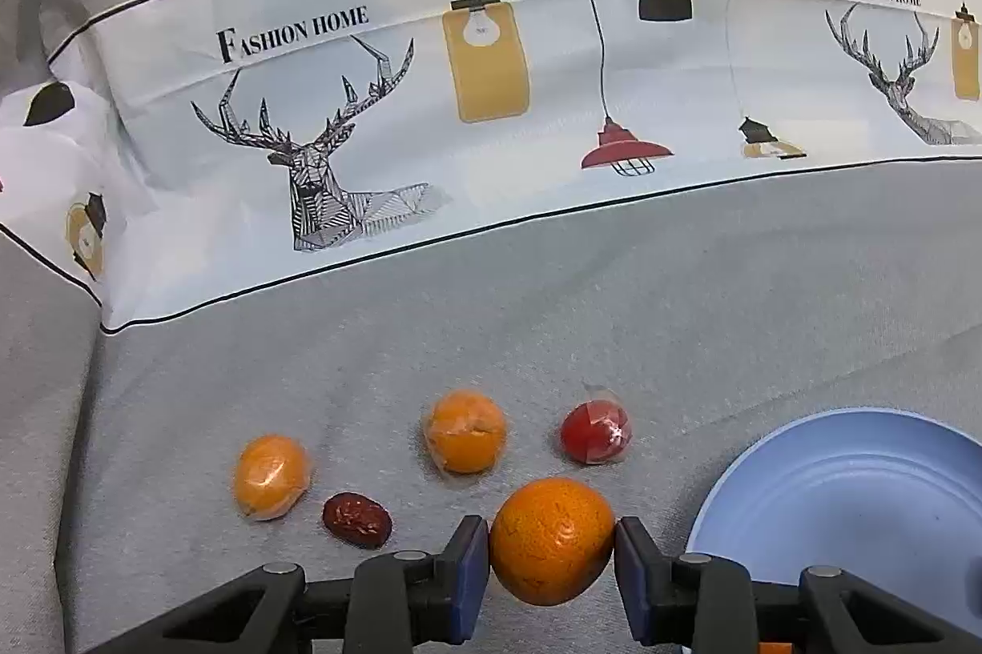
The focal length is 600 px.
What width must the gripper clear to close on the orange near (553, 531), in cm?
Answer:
3 cm
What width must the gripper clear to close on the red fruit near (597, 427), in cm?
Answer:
3 cm
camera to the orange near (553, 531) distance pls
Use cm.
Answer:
14 cm
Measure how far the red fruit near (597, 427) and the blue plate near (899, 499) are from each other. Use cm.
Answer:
15 cm
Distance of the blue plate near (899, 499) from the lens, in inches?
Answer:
10 in
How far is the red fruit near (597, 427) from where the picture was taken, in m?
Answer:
0.27 m
